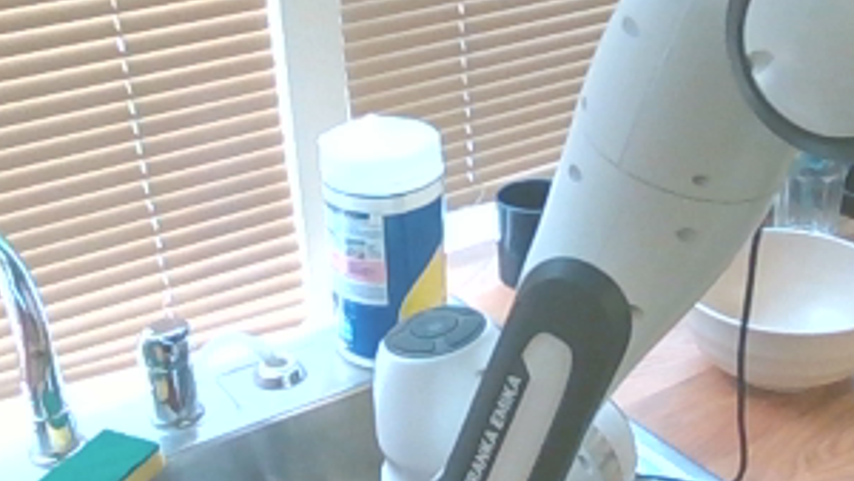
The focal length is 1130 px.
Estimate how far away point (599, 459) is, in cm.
68.9
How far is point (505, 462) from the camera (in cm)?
59.9
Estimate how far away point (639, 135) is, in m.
0.53
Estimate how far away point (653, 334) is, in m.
0.57
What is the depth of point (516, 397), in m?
0.58
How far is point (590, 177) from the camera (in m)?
0.56
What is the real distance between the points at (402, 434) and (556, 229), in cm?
22.4
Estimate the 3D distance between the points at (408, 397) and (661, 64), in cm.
30.1
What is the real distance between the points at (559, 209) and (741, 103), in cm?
11.2
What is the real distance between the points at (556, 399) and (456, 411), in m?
0.16
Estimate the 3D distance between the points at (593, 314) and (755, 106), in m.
0.13
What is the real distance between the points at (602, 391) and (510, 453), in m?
0.07
